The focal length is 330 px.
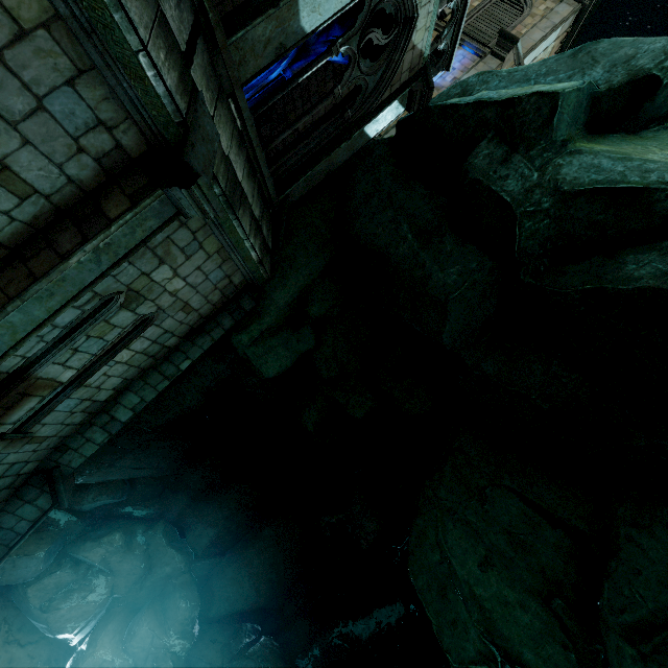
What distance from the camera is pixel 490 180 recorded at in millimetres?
5172

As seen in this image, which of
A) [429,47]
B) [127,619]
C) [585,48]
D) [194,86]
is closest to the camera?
[194,86]

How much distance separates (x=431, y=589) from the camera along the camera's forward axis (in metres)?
7.06

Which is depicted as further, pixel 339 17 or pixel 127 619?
pixel 127 619

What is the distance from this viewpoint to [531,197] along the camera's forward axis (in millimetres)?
4656

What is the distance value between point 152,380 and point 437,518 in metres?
7.12

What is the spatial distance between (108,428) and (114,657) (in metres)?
11.1

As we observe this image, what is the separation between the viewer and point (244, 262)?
6.87 m

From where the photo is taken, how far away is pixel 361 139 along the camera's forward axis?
27.1ft

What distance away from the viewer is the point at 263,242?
729 cm

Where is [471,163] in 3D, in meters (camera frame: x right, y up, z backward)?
(2.22, 2.75, -5.39)

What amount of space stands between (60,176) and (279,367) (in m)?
5.82

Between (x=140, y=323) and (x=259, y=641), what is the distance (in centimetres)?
1476

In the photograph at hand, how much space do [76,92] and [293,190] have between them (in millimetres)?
4883

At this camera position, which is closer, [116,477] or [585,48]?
[585,48]

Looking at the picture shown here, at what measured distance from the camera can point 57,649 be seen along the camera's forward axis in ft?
39.8

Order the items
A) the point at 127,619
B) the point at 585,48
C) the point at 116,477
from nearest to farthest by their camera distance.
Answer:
1. the point at 585,48
2. the point at 116,477
3. the point at 127,619

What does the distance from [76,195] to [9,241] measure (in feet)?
2.79

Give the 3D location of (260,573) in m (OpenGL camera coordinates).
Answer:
(-3.09, -10.06, -14.03)

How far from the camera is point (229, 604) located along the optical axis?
1397 centimetres

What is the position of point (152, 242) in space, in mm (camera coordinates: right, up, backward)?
(-2751, 1387, -5074)

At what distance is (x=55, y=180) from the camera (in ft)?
11.8

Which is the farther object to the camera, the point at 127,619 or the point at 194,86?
the point at 127,619
